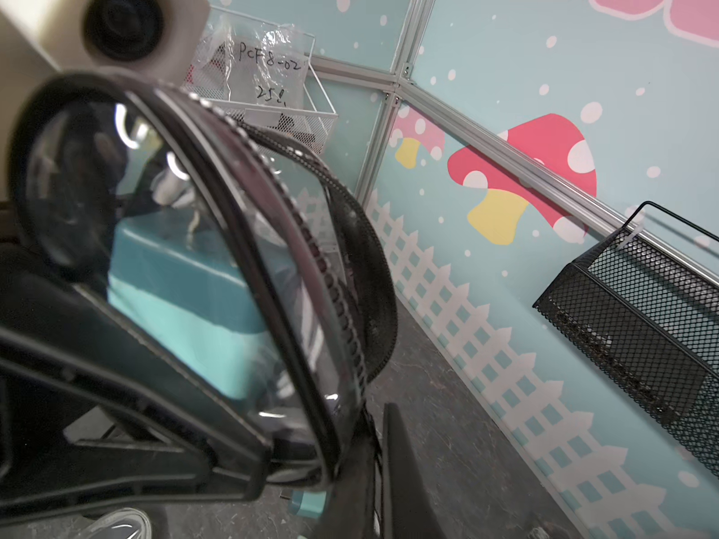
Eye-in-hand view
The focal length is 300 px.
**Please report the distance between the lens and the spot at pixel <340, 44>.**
0.59 meters.

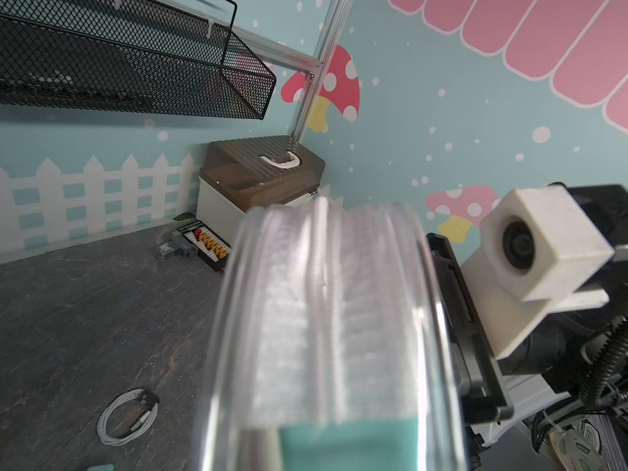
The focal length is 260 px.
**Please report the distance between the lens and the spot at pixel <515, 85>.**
0.51 meters.

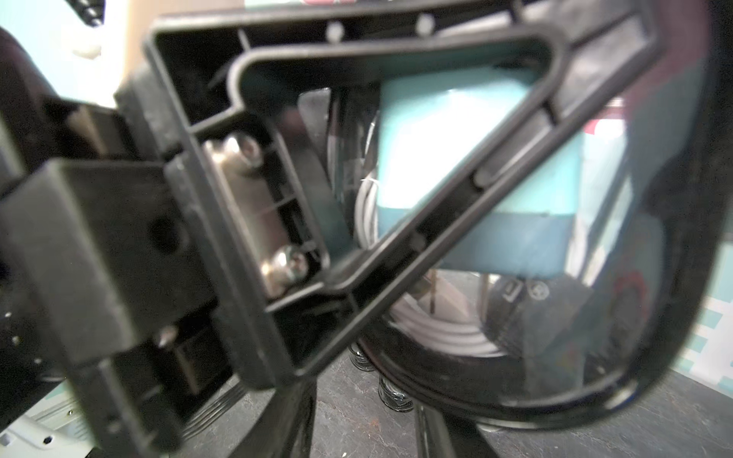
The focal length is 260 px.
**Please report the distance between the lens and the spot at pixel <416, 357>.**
0.07 meters.

